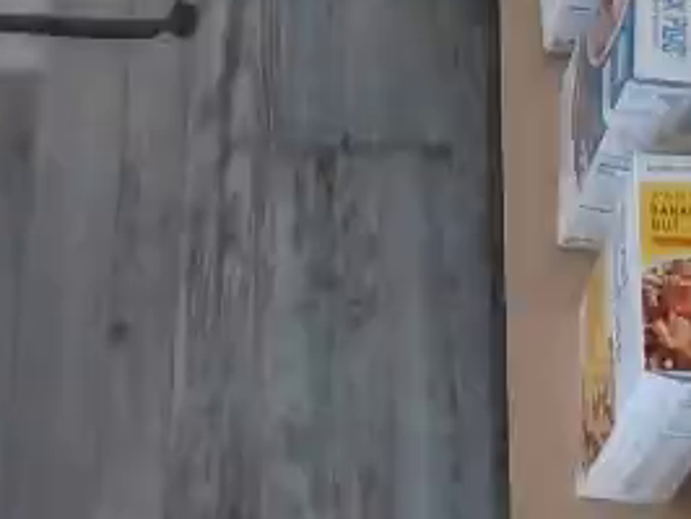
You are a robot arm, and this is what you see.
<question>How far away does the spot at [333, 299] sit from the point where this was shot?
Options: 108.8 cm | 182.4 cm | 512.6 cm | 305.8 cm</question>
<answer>108.8 cm</answer>
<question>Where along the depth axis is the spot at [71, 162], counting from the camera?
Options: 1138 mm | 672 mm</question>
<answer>1138 mm</answer>
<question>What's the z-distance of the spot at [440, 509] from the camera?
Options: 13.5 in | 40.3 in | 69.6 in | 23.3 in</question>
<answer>40.3 in</answer>
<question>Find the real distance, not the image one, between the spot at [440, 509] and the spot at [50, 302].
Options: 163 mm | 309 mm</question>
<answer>309 mm</answer>
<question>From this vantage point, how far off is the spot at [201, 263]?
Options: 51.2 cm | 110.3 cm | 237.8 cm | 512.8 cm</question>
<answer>110.3 cm</answer>
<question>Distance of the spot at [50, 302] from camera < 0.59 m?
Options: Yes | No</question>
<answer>No</answer>
